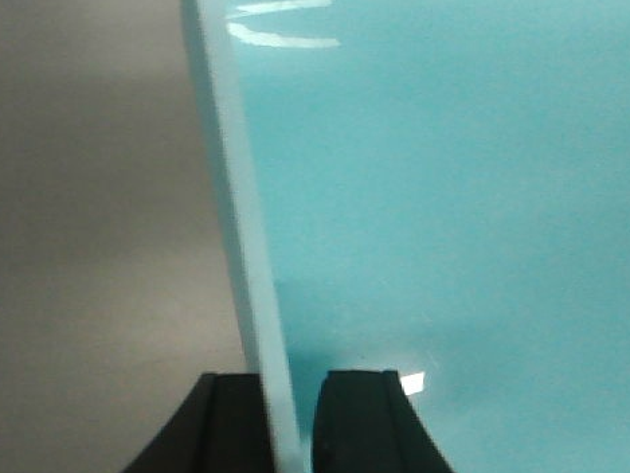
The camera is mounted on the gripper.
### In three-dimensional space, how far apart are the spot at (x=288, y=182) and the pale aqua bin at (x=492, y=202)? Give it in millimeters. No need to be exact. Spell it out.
Sixty-three millimetres.

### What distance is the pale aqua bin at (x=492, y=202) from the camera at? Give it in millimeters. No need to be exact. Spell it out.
Two hundred one millimetres.

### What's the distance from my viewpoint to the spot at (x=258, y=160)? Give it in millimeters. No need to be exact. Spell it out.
One hundred eighty-five millimetres.

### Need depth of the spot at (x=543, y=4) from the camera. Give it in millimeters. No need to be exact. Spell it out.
Two hundred fourteen millimetres.

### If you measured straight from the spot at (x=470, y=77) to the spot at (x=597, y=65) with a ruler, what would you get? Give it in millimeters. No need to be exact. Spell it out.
Forty-three millimetres.

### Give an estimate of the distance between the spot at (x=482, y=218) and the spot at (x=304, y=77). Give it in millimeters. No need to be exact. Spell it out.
Sixty-seven millimetres.

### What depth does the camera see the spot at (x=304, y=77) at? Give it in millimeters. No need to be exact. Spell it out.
One hundred ninety-one millimetres.

